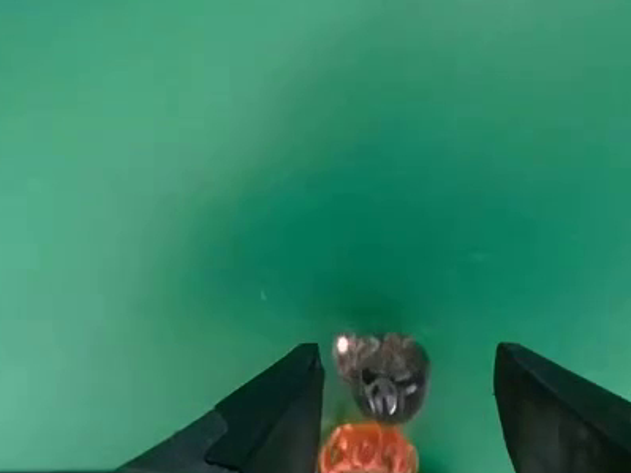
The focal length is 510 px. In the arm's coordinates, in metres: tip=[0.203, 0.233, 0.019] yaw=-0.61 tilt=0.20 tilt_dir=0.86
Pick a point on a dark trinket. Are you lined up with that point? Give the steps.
Dark trinket: at (386, 375)
Going straight down, the gripper lands at: (404, 358)
Offset right in the picture ≈ -0.004 m
Offset up in the picture ≈ -0.004 m
Picture right, in the arm's axes = (cos(yaw), sin(yaw)) = (cos(-0.61), sin(-0.61)) = (0.820, -0.573)
Picture up, in the arm's axes = (-sin(yaw), cos(yaw)) = (0.573, 0.820)
Move = offset right × picture right + offset up × picture up = -0.004 × (0.820, -0.573) + (-0.004) × (0.573, 0.820) = (-0.006, -0.001) m
Target = tip + move = (0.203, 0.233) + (-0.006, -0.001) = (0.197, 0.232) m
Length of the move = √((-0.006)² + (-0.001)²) = 0.006 m
Lined up (within 0.02 m)? 0.006 < 0.02, so yes
